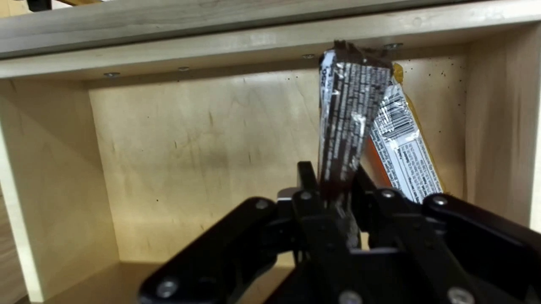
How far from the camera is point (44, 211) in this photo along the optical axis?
25.6 centimetres

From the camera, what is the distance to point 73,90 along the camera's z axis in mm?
290

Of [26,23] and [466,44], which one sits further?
[466,44]

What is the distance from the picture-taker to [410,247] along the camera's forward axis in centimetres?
8.7

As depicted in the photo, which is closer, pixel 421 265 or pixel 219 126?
pixel 421 265

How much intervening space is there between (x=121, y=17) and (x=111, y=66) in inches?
1.73

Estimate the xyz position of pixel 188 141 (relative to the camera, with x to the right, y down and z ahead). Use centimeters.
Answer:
(-8.1, -0.6, 29.7)

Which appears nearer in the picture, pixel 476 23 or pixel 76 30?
pixel 476 23

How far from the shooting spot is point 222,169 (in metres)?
0.296

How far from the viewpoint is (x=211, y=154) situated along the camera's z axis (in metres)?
0.295

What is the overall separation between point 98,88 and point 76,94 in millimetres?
19

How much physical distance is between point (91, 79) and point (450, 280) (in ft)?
1.024

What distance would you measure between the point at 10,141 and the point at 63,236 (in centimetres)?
9.3

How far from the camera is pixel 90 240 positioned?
30.2 centimetres

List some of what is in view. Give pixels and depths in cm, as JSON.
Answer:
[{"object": "brown-wrapped snack bar", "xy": [353, 105], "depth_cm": 13.4}, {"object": "open wooden drawer", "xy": [202, 139], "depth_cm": 29.3}]

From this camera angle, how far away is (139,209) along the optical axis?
0.323 metres

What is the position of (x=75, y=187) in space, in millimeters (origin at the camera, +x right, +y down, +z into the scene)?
(-184, 37, 287)

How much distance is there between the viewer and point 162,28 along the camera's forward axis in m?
0.170
